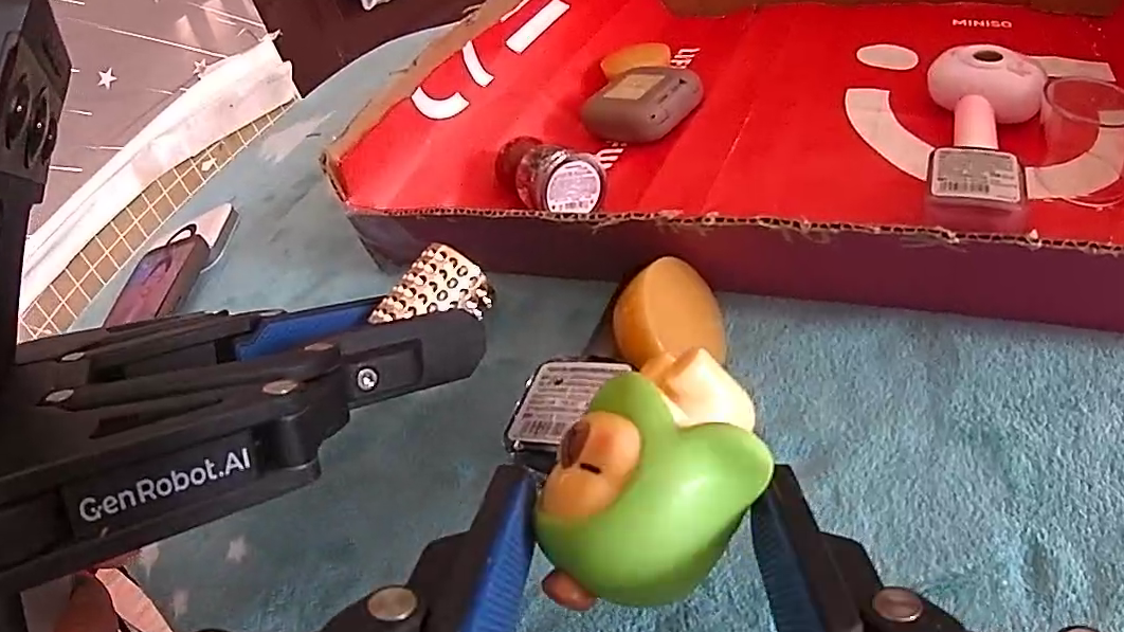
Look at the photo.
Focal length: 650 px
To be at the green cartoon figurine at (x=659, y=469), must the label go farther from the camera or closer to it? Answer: closer
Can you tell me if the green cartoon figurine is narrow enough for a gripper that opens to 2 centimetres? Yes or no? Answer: no
